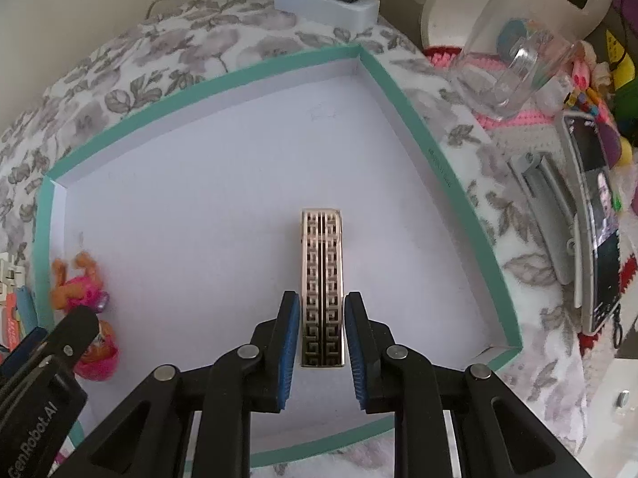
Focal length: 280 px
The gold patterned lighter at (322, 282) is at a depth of 13.4 cm.
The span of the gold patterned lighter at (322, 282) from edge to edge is 2.0 cm.
